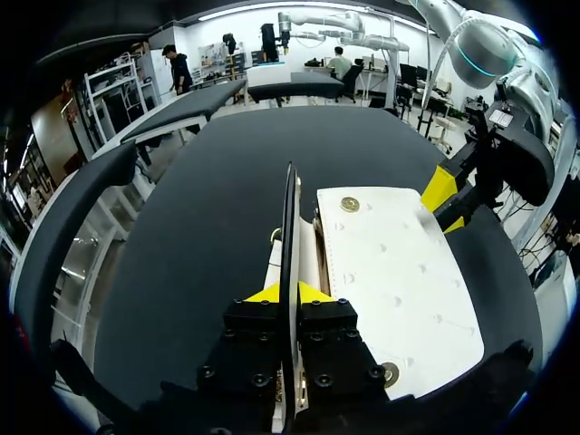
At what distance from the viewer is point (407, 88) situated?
1520 millimetres

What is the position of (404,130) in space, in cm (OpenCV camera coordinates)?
(36.1, -26.9, 48.1)

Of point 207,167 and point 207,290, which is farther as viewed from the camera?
point 207,167

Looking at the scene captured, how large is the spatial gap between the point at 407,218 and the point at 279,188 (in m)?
0.20

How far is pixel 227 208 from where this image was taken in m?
0.28

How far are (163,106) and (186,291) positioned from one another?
2223mm

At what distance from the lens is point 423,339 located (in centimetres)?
9.0

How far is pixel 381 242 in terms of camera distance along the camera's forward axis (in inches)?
5.82

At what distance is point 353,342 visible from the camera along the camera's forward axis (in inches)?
2.47

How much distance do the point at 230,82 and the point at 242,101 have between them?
2.68m

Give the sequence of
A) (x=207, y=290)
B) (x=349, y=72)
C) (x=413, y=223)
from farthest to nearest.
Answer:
(x=349, y=72)
(x=207, y=290)
(x=413, y=223)

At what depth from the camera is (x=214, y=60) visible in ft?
11.92

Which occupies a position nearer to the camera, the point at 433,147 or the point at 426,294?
the point at 426,294

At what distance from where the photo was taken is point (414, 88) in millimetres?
1488

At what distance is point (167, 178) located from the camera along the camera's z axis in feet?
1.20

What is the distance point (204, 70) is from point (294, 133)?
561.6 centimetres

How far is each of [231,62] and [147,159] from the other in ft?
14.00

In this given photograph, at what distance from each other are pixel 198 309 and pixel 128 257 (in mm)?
172

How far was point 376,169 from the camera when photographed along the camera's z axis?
1.079ft

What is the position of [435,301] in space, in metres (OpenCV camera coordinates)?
(0.123, 0.073, 0.115)

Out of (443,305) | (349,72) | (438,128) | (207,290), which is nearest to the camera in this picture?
(443,305)

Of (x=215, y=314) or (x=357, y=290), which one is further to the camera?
(x=215, y=314)

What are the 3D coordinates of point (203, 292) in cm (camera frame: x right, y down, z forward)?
(-9.8, 8.7, 19.1)
